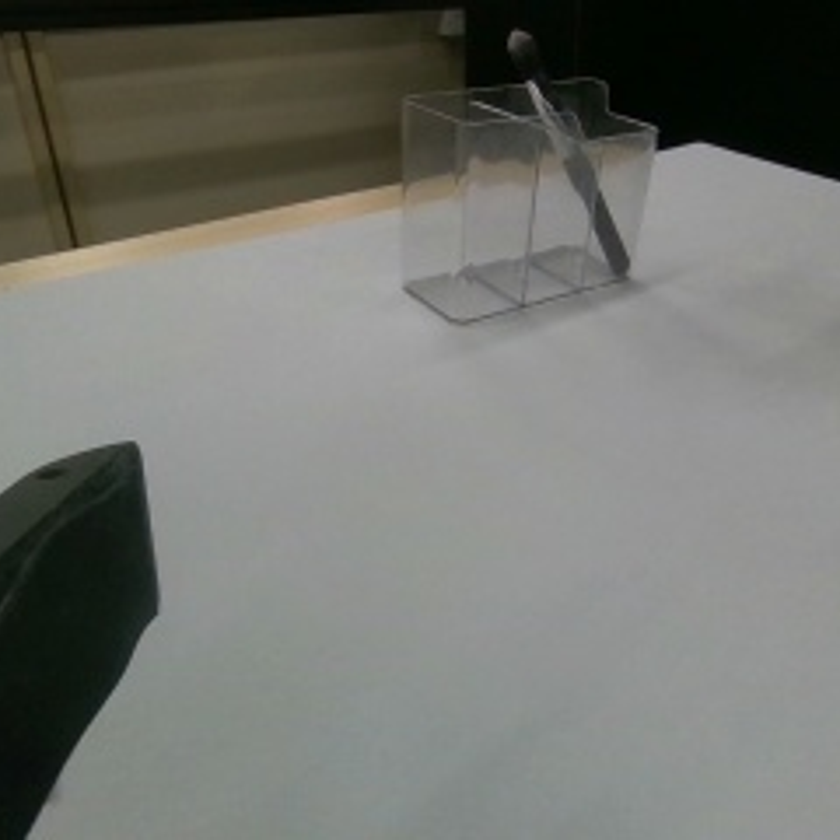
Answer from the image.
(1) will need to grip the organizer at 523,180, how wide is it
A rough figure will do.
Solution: 13 cm wide.
